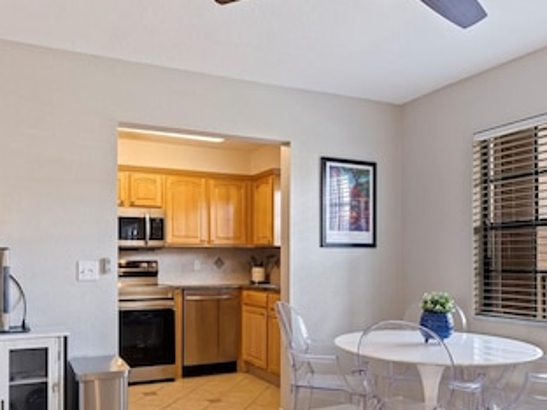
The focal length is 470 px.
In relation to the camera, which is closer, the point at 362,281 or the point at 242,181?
the point at 362,281

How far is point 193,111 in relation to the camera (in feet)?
11.0

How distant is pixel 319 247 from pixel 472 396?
5.22 feet

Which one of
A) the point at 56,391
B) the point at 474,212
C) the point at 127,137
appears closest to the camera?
the point at 56,391

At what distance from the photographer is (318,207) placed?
382 cm

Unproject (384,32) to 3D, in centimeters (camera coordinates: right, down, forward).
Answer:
(62, -98, 297)

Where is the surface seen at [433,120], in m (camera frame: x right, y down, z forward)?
(1.25, -0.65, 4.07)

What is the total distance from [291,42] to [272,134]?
0.79m

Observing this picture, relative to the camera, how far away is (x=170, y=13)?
259 cm

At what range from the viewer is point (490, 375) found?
10.7 ft

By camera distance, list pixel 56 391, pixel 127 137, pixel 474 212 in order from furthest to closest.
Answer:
pixel 127 137 > pixel 474 212 > pixel 56 391

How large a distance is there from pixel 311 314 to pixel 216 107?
5.65 ft

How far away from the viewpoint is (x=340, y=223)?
12.9 ft

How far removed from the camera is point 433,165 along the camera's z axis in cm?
402

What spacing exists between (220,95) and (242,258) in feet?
9.13

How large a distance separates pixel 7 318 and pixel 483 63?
3.43 metres

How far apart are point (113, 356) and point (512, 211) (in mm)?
2860

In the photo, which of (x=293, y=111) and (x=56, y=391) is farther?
(x=293, y=111)

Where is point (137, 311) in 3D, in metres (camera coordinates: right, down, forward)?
(-1.37, 1.06, 4.51)

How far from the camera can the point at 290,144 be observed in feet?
12.3

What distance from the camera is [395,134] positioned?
4.33m

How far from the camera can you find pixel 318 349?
3.68 meters
